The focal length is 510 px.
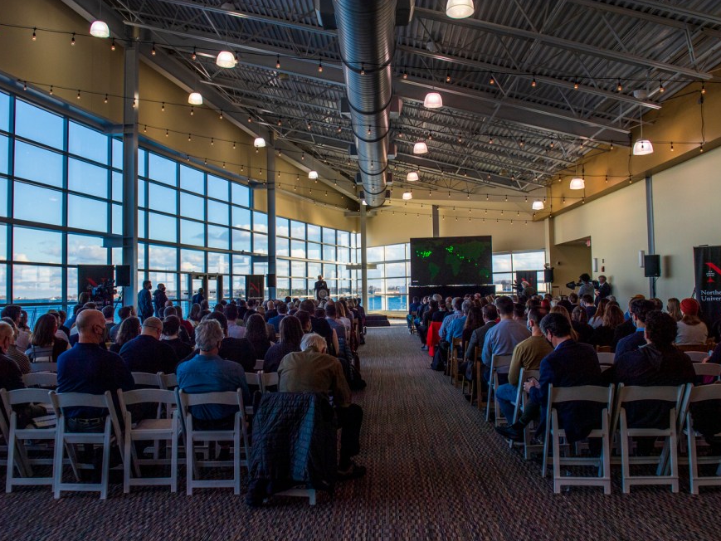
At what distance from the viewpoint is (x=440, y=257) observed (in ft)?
60.3

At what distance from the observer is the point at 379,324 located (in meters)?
20.6

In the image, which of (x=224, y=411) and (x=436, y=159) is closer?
(x=224, y=411)

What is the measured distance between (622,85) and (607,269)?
6.66m

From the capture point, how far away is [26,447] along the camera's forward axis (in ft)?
13.8

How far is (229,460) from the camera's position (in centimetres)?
403

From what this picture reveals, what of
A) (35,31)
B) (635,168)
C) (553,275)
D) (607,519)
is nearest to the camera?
(607,519)

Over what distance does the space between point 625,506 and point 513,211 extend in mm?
18905

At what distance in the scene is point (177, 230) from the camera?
14.4m

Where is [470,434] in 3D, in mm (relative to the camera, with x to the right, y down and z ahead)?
(1024, 1529, 4775)

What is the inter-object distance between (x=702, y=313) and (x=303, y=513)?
28.5 feet

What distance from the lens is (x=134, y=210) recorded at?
11.6 meters

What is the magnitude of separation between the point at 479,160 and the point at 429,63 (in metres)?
7.41

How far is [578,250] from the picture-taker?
19.5 meters

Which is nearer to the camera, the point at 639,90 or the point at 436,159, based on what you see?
the point at 639,90

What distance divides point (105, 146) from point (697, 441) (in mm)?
12041

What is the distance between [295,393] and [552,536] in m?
1.66

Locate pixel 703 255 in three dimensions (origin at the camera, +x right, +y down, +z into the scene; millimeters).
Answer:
(6182, -277, 9115)

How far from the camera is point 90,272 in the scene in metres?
9.96

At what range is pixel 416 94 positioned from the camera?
10.9 metres

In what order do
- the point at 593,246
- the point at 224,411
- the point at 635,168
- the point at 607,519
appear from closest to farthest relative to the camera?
the point at 607,519 → the point at 224,411 → the point at 635,168 → the point at 593,246

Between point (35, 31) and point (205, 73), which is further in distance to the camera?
point (205, 73)

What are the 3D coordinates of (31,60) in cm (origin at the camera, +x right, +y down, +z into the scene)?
(-592, -377, 926)
